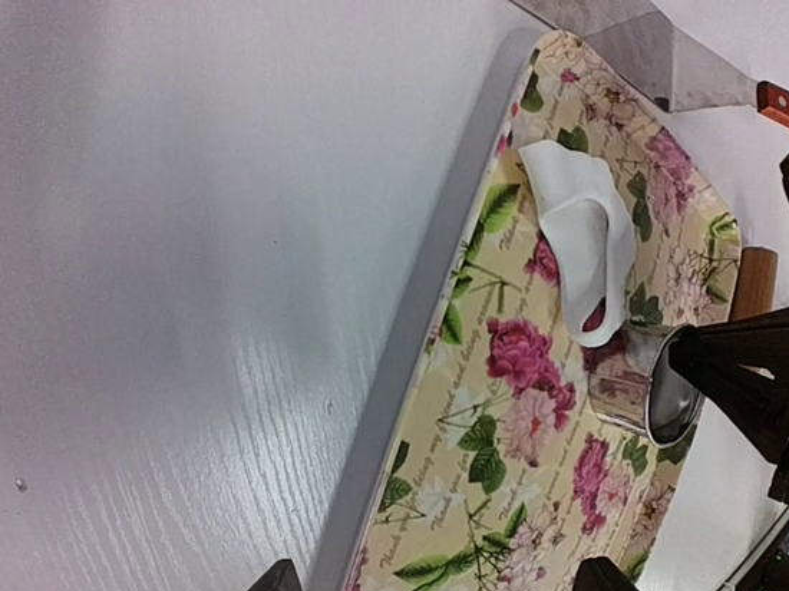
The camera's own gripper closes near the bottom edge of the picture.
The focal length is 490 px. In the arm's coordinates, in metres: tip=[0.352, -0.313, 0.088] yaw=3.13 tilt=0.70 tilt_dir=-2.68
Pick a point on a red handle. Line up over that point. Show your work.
Red handle: pixel (782, 106)
Where the gripper would land: (304, 457)
Offset right in the image ≈ 0.280 m
Offset up in the image ≈ 0.175 m
Image right, in the arm's axes = (cos(yaw), sin(yaw)) = (cos(3.13), sin(3.13)) = (-1.000, 0.012)
Image up, in the arm's axes = (-sin(yaw), cos(yaw)) = (-0.012, -1.000)
Move = offset right × image right + offset up × image up = 0.280 × (-1.000, 0.012) + 0.175 × (-0.012, -1.000) = (-0.282, -0.172) m
New position = tip + move = (0.352, -0.313) + (-0.282, -0.172) = (0.070, -0.485) m
Length of the move = √((-0.282)² + (-0.172)²) = 0.330 m
Lined up before moving (within 0.02 m)? 0.330 ≥ 0.02, so no
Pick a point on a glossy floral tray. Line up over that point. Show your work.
Glossy floral tray: pixel (508, 487)
Where the gripper would land: (304, 457)
Offset right in the image ≈ 0.090 m
Offset up in the image ≈ -0.033 m
Image right, in the arm's axes = (cos(yaw), sin(yaw)) = (cos(3.13), sin(3.13)) = (-1.000, 0.012)
Image up, in the arm's axes = (-sin(yaw), cos(yaw)) = (-0.012, -1.000)
Move = offset right × image right + offset up × image up = 0.090 × (-1.000, 0.012) + (-0.033) × (-0.012, -1.000) = (-0.090, 0.034) m
New position = tip + move = (0.352, -0.313) + (-0.090, 0.034) = (0.262, -0.279) m
Length of the move = √((-0.090)² + 0.034²) = 0.096 m
Lined up before moving (within 0.02 m)? 0.096 ≥ 0.02, so no
